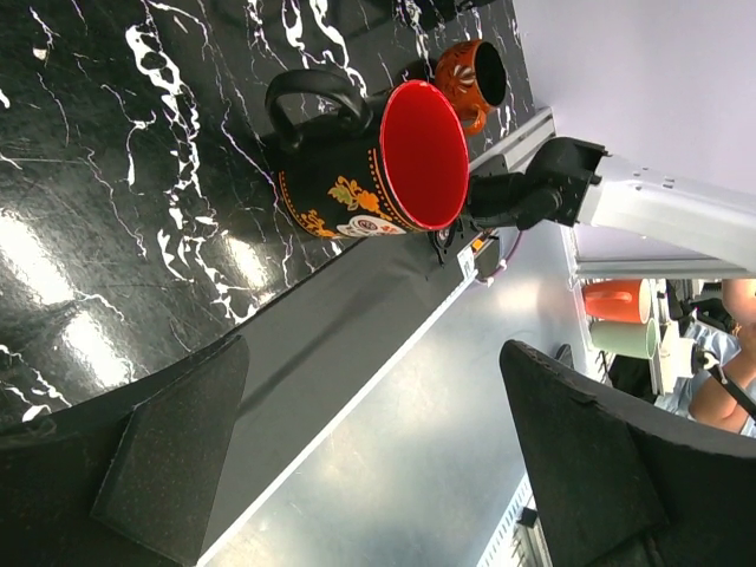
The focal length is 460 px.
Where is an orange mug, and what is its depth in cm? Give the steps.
Pixel: (616, 300)
Edge pixels: (617, 280), (617, 320)
Apparent size = 320 - 280 = 40 px
Physical size: about 7.5 cm
Distance from the camera = focal length * physical size / apparent size = 460 * 7.5 / 40 = 86.2 cm
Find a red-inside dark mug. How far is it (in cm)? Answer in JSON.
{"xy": [373, 168], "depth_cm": 29.6}
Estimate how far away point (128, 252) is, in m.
0.284
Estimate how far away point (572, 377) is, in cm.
10.6
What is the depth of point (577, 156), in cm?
46.8
